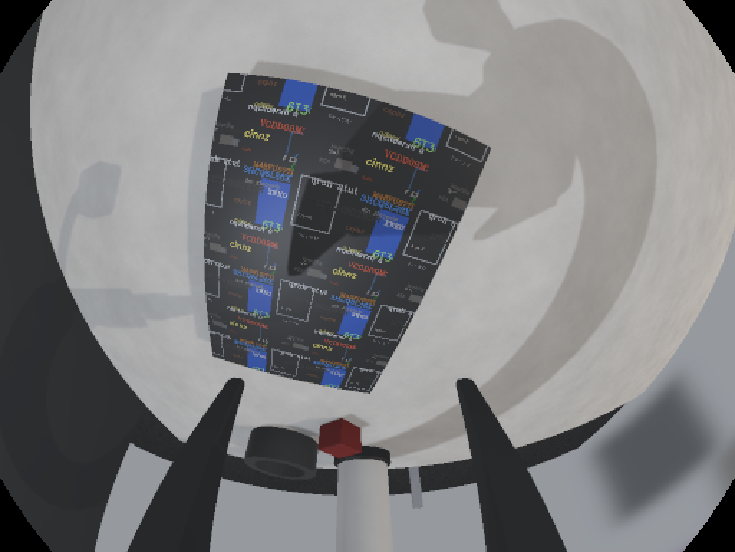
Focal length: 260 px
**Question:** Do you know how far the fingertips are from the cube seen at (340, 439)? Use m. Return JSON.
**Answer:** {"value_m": 0.200}

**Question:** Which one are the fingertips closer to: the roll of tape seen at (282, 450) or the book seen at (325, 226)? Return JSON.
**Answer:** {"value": "book"}

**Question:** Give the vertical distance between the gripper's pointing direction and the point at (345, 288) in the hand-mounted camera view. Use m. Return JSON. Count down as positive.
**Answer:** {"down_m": -0.011}

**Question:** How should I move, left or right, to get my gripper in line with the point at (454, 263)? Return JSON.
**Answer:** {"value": "right"}

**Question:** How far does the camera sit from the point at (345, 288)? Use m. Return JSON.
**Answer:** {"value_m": 0.155}

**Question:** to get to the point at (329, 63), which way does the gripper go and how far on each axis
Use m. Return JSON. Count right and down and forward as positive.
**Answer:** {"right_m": -0.011, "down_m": -0.140, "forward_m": 0.088}

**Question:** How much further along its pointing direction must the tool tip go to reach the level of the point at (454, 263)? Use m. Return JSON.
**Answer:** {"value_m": 0.088}

